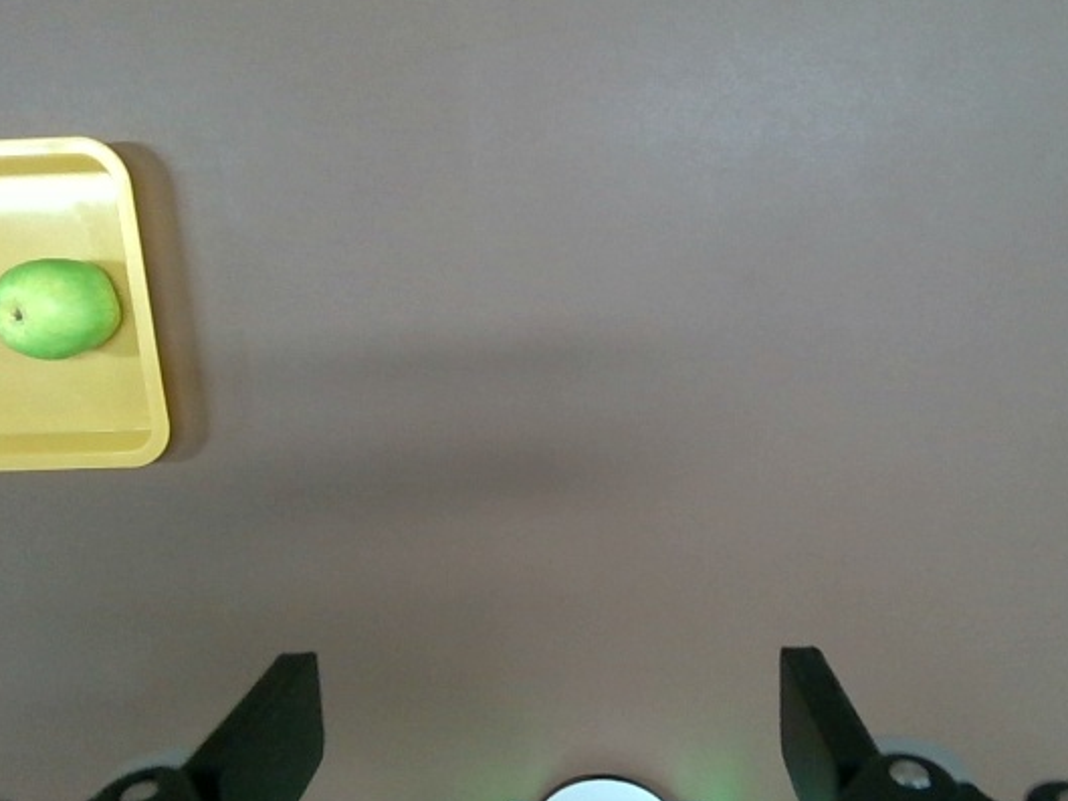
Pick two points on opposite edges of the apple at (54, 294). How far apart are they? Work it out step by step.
Actual span ≈ 7.7 cm
Edge pixels: (54, 259), (54, 360)
Apparent span = 360 - 259 = 101 px
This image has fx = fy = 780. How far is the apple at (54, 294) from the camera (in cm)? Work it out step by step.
Distance from the camera = focal length × actual span / apparent span = 780 × 7.7 / 101 = 59.5 cm
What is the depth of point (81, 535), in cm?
69.5
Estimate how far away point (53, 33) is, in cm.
60.1
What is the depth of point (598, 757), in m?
0.72
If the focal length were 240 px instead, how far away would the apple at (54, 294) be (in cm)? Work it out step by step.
Distance from the camera = focal length × actual span / apparent span = 240 × 7.7 / 101 = 18.3 cm
